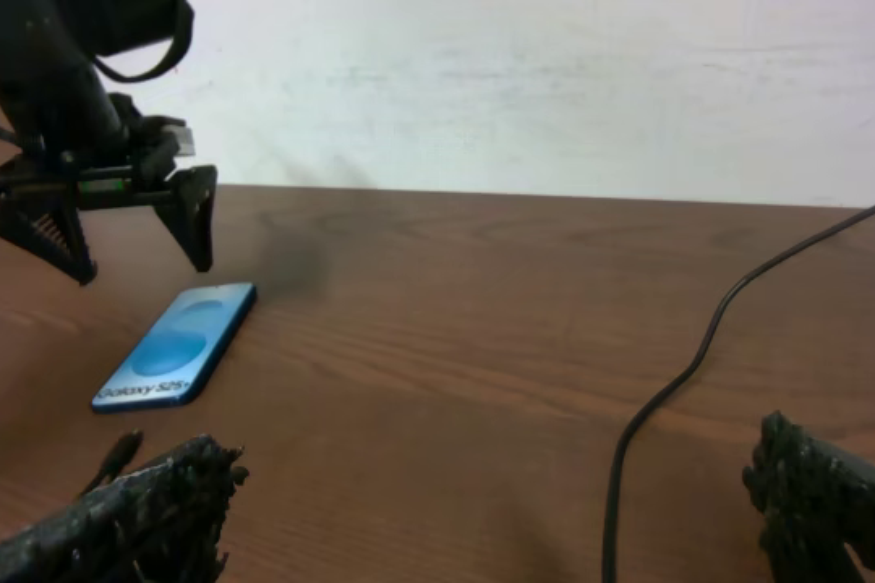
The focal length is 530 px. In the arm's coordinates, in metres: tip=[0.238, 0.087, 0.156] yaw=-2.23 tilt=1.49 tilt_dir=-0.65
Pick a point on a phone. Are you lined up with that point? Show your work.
Phone: pixel (159, 379)
Going straight down, the gripper lands: below the image
Offset right in the image ≈ -0.248 m
Offset up in the image ≈ 0.233 m
Image right, in the arm's axes = (cos(yaw), sin(yaw)) = (cos(-2.23), sin(-2.23)) = (-0.612, -0.790)
Image up, in the arm's axes = (-sin(yaw), cos(yaw)) = (0.790, -0.612)
Move = offset right × image right + offset up × image up = -0.248 × (-0.612, -0.790) + 0.233 × (0.790, -0.612) = (0.336, 0.053) m
Goal = tip + move = (0.238, 0.087) + (0.336, 0.053) = (0.574, 0.140) m
Length of the move = √(0.336² + 0.053²) = 0.340 m
Lined up (within 0.02 m)? 0.340 ≥ 0.02, so no
